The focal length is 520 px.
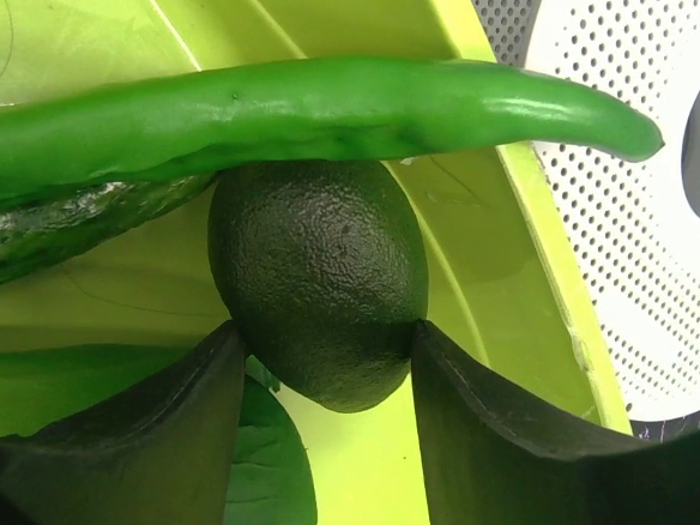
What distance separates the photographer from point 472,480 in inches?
3.08

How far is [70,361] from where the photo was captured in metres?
0.125

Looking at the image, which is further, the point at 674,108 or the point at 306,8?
the point at 674,108

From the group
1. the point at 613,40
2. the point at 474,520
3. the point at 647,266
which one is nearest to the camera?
the point at 474,520

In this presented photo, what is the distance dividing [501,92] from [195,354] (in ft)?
0.266

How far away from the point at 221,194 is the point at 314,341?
1.64 inches

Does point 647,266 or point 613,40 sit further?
point 647,266

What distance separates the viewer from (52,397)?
0.117 m

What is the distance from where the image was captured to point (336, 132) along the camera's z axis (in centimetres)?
9.8

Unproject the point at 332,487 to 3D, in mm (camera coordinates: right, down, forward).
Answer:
(-7, 89, 206)

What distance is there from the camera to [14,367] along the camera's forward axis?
0.117 m

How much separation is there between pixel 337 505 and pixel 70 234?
0.499ft

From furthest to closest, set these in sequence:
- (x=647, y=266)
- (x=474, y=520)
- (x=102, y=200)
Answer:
(x=647, y=266) > (x=102, y=200) > (x=474, y=520)

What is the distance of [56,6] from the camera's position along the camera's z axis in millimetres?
126

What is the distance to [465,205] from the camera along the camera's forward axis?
5.26 inches

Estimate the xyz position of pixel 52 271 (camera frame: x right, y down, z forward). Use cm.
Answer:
(-8.4, 0.3, 14.2)

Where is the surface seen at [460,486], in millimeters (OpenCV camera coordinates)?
(18, 36, 85)

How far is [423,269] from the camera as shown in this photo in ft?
0.448

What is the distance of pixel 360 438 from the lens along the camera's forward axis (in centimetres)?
20.8

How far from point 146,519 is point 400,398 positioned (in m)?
0.154

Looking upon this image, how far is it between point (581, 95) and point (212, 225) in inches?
3.35

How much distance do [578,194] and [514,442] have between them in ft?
0.333
